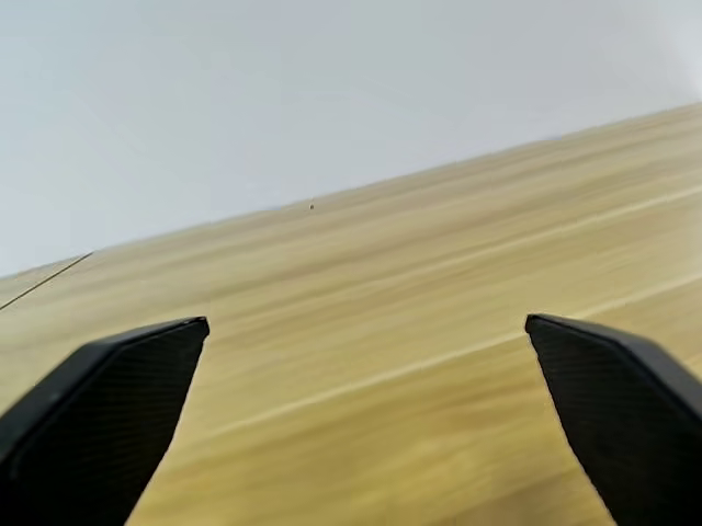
hey which is further back, the surface at column 443, row 160 or the plain pale wall seen at column 273, row 87
Answer in a sentence. -> The surface at column 443, row 160 is further away.
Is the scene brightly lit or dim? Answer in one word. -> Bright
Estimate depth: the surface at column 510, row 225. Tell me briefly. -> Somewhere near 12.6 inches.
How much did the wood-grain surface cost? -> The photo can't show that
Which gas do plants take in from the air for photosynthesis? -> Carbon dioxide
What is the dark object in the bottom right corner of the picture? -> A black gripper finger
